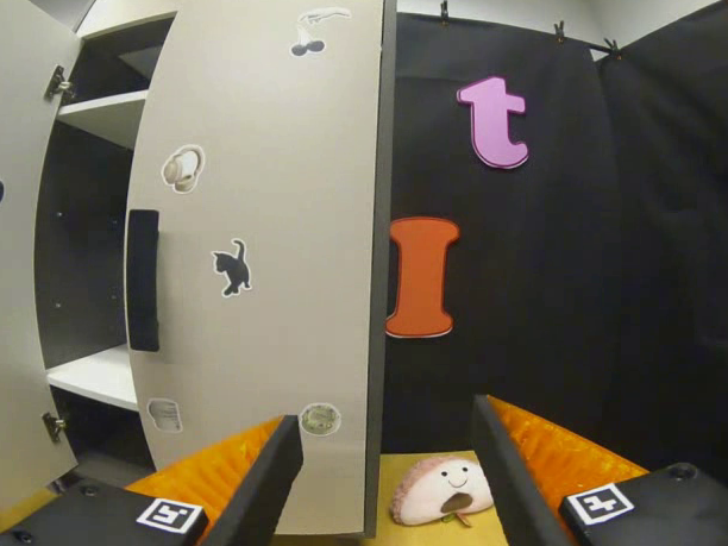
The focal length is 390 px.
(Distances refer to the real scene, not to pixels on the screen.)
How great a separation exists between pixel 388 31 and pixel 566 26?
3.871 ft

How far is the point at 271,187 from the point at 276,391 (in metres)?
0.242

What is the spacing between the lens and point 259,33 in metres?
0.353

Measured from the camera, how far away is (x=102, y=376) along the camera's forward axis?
46.9cm

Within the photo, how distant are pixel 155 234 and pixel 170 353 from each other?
149 mm

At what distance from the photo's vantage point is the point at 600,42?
954 mm

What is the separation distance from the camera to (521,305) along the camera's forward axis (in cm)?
90.1

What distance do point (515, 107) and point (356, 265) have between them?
2.802ft

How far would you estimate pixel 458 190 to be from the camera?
89.9 cm

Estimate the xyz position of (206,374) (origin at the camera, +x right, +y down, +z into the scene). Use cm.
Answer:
(-17.2, 12.8, 37.8)

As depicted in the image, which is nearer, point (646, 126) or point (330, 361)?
point (330, 361)

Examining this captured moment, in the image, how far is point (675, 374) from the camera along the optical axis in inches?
27.56

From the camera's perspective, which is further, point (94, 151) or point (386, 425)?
point (386, 425)

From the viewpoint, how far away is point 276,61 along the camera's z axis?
35.6cm

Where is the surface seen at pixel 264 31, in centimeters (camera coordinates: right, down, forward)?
(-12.2, -32.2, 35.3)

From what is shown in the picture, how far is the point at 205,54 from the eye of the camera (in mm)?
355

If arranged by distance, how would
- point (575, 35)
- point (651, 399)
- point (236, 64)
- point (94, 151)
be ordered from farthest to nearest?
point (575, 35), point (651, 399), point (94, 151), point (236, 64)

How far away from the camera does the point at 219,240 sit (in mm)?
369

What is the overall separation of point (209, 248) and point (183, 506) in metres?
0.331

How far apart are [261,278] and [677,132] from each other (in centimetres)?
112.1

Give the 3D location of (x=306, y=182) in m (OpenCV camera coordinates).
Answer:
(-0.058, -0.102, 0.366)

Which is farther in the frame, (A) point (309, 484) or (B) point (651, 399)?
(B) point (651, 399)

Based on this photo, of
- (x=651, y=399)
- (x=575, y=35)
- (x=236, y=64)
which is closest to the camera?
(x=236, y=64)
